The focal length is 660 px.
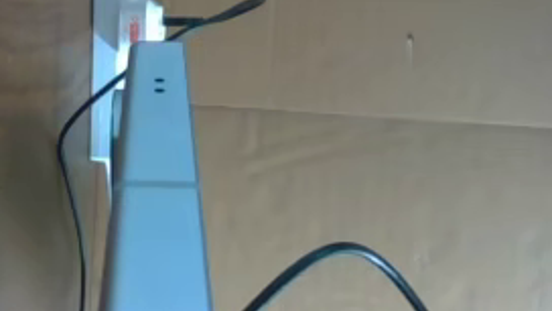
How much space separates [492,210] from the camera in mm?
1071

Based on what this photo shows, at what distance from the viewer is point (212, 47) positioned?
1.03 metres

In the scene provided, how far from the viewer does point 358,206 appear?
1.07m

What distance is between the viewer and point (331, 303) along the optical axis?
109.3 centimetres

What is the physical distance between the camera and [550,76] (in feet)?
3.38

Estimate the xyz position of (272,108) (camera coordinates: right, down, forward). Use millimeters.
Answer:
(-10, -72, 1044)

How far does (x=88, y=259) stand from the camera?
0.61m

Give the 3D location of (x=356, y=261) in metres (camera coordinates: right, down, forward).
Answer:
(0.118, 0.165, 1.079)

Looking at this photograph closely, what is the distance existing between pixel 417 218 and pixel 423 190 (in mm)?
46

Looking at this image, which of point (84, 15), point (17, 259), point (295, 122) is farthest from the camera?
point (295, 122)

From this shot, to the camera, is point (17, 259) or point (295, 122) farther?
point (295, 122)

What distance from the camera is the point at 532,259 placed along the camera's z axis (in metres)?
1.08

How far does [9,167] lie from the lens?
38.7 cm

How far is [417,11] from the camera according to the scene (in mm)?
1014

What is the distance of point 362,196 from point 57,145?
654mm

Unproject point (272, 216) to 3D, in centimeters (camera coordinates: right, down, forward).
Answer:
(-1.0, 9.7, 107.5)

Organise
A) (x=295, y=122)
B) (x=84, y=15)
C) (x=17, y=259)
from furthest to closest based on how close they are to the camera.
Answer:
(x=295, y=122)
(x=84, y=15)
(x=17, y=259)

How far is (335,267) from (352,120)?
0.763 feet

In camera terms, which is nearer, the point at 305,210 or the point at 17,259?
the point at 17,259

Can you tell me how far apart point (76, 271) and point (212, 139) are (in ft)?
1.64

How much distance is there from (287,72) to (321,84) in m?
0.06

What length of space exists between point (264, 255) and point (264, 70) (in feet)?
0.97

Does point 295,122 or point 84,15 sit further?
point 295,122
